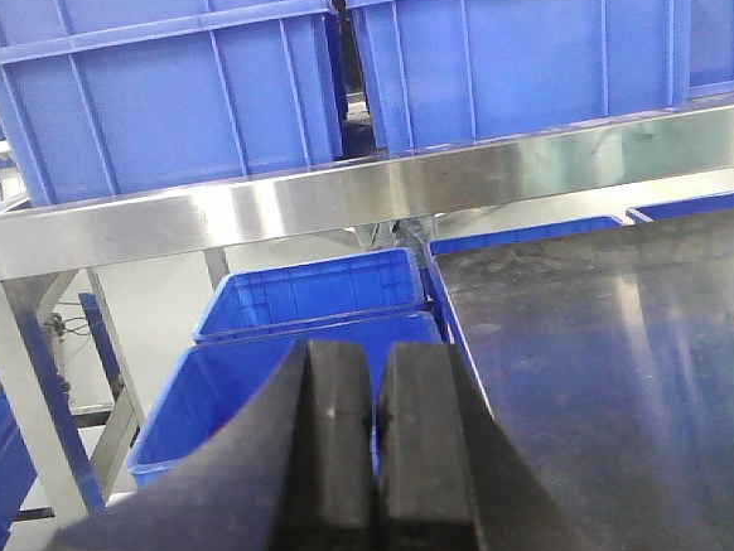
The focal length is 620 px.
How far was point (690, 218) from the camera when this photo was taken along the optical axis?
0.62 meters

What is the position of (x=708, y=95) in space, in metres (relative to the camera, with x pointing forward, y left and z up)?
(0.715, -0.389, 0.206)

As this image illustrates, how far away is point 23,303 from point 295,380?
62.2 centimetres

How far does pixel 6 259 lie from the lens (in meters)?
0.60

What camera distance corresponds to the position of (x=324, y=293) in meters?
1.37

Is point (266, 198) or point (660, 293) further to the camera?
point (266, 198)

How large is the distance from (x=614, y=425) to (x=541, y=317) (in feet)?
0.45

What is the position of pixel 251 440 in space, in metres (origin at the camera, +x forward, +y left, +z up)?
(0.086, 0.016, -0.023)

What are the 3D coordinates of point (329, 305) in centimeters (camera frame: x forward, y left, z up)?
(137.9, 8.2, -6.7)

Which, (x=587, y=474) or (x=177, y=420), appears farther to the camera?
(x=177, y=420)

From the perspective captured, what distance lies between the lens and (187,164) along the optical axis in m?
0.62

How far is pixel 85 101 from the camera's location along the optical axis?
586 millimetres

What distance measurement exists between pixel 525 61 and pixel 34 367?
582 millimetres

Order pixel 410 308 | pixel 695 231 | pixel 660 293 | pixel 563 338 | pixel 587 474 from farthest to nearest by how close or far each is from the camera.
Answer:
pixel 410 308 > pixel 695 231 > pixel 660 293 > pixel 563 338 > pixel 587 474

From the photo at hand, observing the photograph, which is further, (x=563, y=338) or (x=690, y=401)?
(x=563, y=338)

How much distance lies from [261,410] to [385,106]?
0.56m

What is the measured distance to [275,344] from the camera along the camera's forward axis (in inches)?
42.47

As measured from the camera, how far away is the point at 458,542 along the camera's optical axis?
76mm

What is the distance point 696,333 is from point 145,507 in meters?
0.43

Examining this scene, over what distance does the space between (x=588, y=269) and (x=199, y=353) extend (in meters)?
0.70

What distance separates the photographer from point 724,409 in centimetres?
35.1

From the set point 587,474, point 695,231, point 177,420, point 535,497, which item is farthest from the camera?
point 177,420

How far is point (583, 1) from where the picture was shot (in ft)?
1.95
